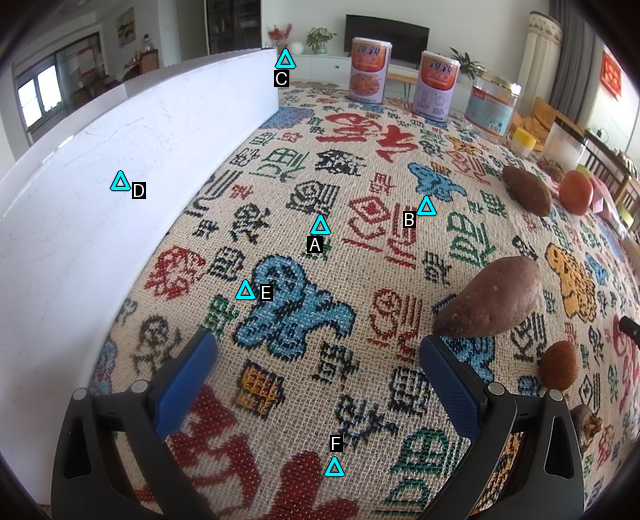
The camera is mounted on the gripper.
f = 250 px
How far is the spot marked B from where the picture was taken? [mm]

183 millimetres

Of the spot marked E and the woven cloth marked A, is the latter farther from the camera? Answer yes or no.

yes

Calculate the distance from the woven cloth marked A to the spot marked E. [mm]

66 millimetres

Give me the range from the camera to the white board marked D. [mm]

99 millimetres

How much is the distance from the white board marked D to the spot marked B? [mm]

215 millimetres

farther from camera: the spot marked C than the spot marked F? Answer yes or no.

yes

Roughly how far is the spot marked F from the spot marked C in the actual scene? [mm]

3059 millimetres

